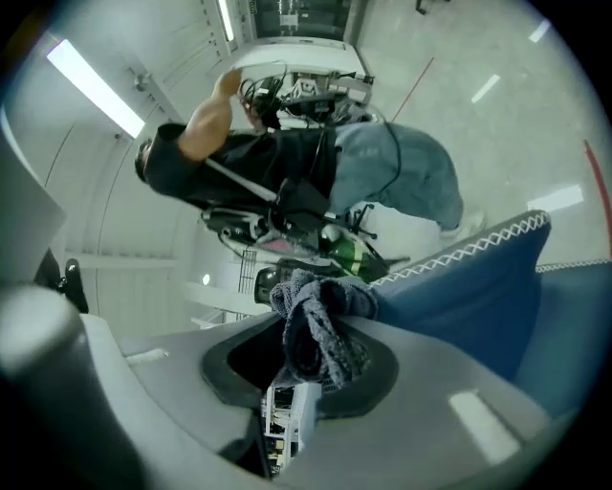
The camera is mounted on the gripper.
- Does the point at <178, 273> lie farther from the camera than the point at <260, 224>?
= yes
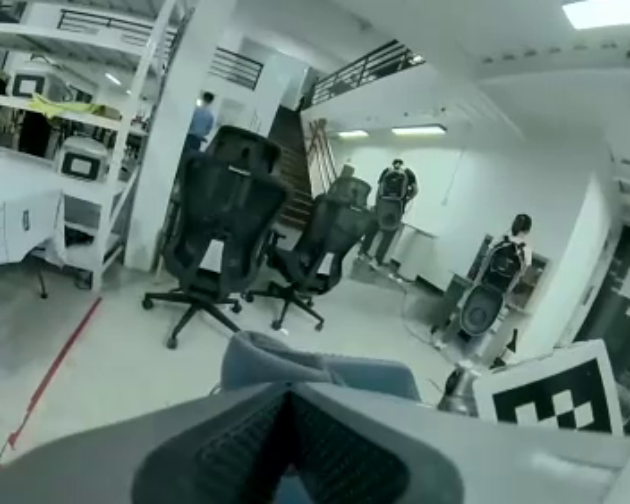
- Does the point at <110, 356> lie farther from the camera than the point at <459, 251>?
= no
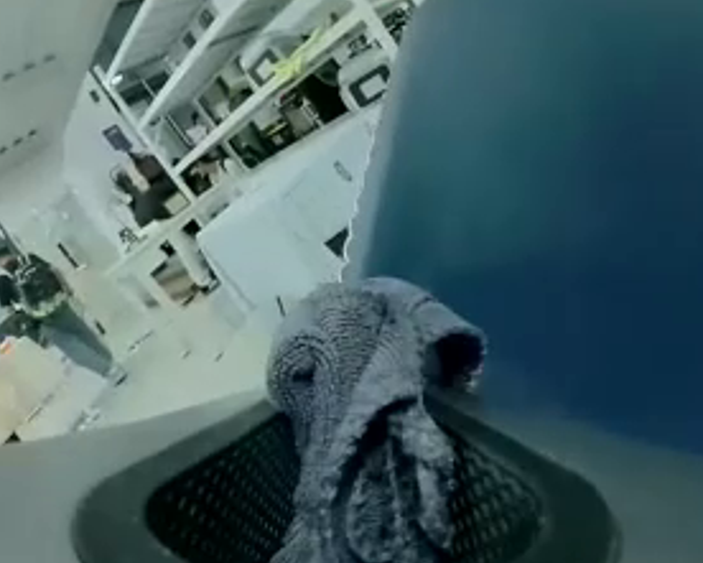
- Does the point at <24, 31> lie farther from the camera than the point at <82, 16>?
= no
